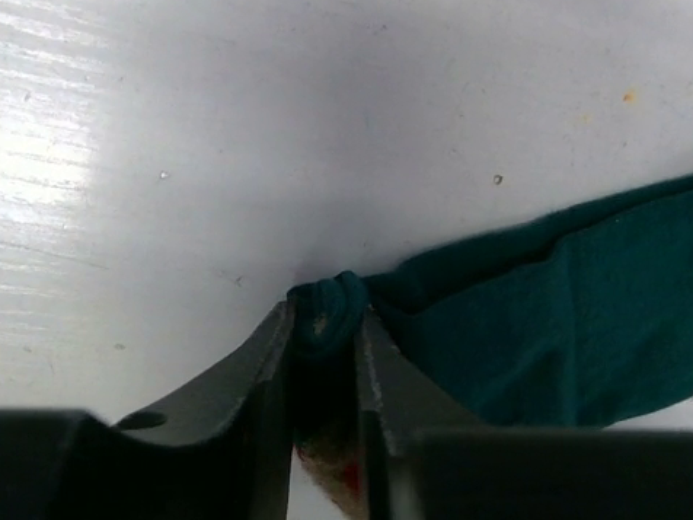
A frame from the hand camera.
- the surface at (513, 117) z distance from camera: 6.0 inches
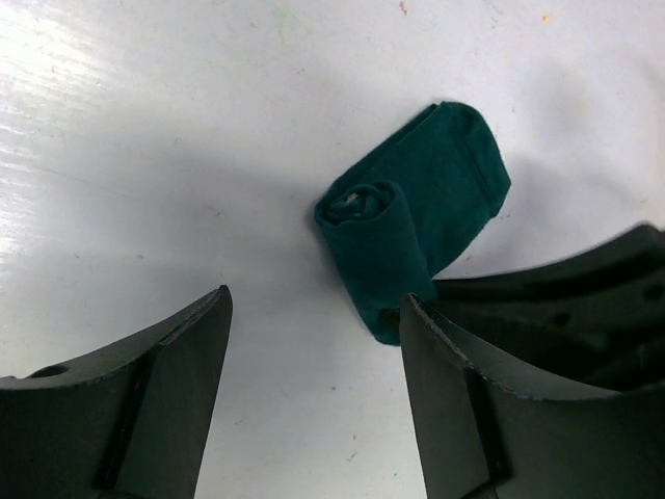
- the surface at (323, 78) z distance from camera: 7.2 inches
